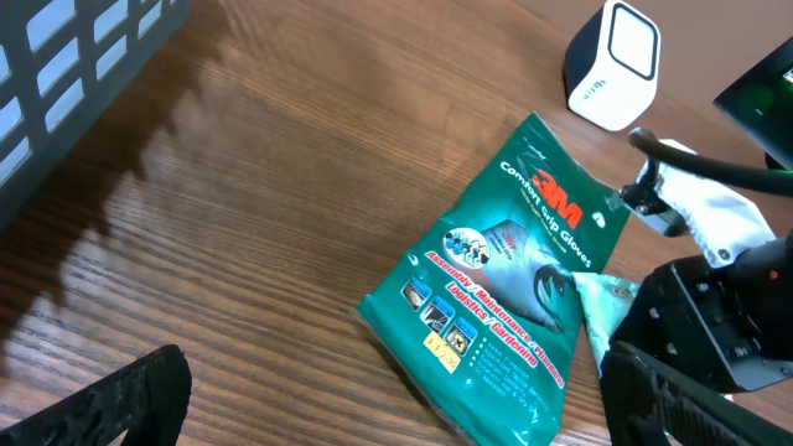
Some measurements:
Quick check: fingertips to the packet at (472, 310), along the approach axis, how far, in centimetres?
11.8 cm
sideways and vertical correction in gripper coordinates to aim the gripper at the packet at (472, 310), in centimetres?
right 4.4 cm, then down 7.7 cm
